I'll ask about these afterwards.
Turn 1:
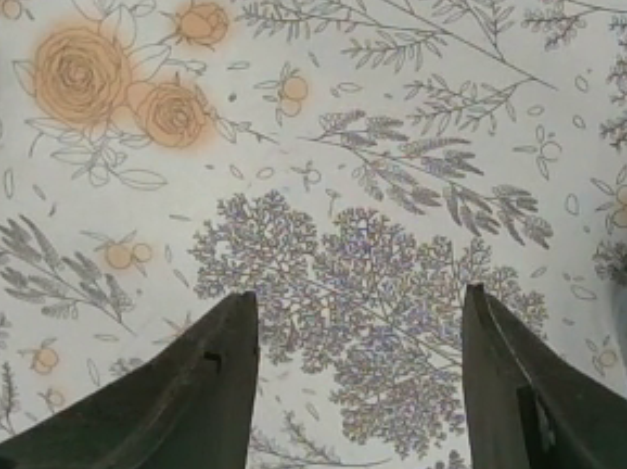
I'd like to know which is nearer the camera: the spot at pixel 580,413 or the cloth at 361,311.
spot at pixel 580,413
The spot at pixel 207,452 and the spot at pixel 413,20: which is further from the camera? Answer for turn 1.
spot at pixel 413,20
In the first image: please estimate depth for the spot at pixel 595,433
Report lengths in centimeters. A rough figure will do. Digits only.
9
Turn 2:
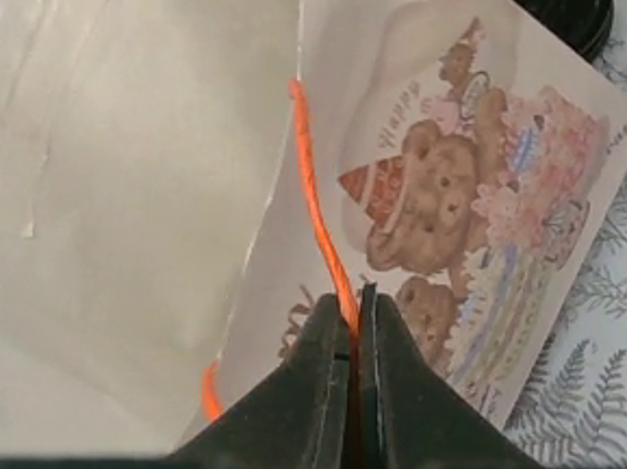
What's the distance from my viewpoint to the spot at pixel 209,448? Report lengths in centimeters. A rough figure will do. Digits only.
9
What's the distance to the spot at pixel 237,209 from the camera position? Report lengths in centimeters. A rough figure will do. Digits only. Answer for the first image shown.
36
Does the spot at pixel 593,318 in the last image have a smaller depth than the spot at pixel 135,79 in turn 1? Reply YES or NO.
NO
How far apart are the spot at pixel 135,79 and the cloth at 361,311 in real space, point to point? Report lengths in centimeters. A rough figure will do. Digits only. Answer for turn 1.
14
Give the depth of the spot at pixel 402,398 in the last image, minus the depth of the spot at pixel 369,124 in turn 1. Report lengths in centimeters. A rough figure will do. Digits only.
-25
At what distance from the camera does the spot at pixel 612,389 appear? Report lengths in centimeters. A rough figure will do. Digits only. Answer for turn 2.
44
